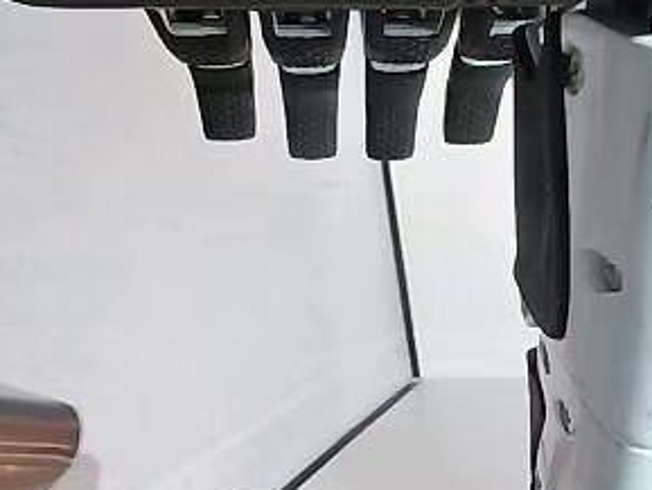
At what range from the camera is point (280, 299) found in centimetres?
142.2

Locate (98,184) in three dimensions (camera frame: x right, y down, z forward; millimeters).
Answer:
(-324, -88, 1042)

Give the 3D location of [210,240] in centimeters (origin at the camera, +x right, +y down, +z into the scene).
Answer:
(-19.7, -0.9, 125.2)

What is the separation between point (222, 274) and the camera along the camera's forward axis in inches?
49.99

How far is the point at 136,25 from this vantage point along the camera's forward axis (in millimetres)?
1132

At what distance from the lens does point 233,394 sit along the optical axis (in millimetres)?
1269

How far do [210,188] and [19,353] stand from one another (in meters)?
0.453

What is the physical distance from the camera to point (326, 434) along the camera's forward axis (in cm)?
153.1

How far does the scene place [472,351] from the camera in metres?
1.905

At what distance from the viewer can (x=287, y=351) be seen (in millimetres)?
1430

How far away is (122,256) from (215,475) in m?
0.404

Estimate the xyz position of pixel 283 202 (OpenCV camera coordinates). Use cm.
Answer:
(-8.6, -8.8, 146.1)

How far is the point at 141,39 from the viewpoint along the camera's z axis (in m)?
1.136

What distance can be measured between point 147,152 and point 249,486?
601 millimetres

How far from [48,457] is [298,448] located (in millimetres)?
942

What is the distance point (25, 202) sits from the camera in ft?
3.083
